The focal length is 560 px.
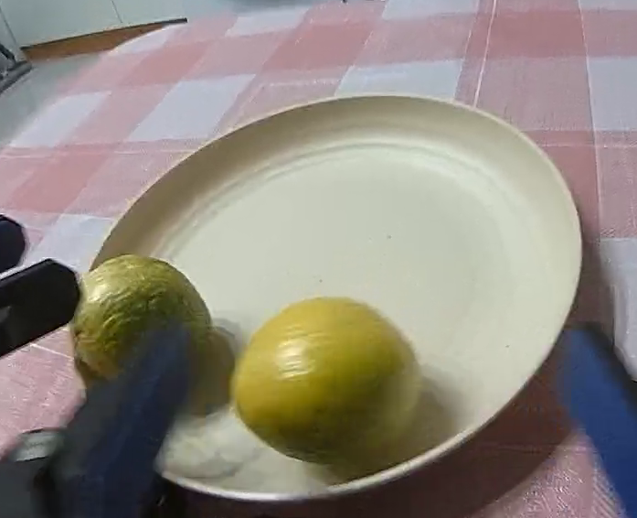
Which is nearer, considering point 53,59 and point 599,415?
point 599,415

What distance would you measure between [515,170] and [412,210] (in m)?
0.046

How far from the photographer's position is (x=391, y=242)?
22.3 centimetres

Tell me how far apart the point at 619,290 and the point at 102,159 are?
30.8 cm

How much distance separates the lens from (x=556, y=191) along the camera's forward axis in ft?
0.617

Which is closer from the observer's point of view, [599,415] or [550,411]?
[599,415]

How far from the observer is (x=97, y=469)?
74 millimetres

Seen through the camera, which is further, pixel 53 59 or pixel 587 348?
pixel 53 59

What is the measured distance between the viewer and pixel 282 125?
27.4 cm

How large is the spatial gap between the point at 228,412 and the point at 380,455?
0.057 meters

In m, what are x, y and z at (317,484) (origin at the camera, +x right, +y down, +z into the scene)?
(-0.002, 0.070, 0.163)

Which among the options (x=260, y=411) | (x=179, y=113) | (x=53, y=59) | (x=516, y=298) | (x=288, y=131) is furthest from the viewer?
(x=53, y=59)

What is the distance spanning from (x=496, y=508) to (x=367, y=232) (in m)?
0.124

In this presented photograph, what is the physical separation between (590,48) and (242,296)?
24.7 centimetres

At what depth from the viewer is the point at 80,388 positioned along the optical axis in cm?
21.6

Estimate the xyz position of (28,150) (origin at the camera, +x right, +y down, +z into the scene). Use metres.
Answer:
(-0.231, -0.077, 0.394)

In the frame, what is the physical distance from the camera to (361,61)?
13.56 inches

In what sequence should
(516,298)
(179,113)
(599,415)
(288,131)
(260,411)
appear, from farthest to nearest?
(179,113)
(288,131)
(516,298)
(260,411)
(599,415)

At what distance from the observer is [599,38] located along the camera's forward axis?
29.3 cm

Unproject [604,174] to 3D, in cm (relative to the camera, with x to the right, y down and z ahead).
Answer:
(12.4, -3.4, 21.8)

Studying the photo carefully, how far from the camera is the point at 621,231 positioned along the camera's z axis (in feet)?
0.640

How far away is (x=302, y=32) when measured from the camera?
39.9 centimetres

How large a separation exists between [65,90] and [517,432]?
1.532 feet
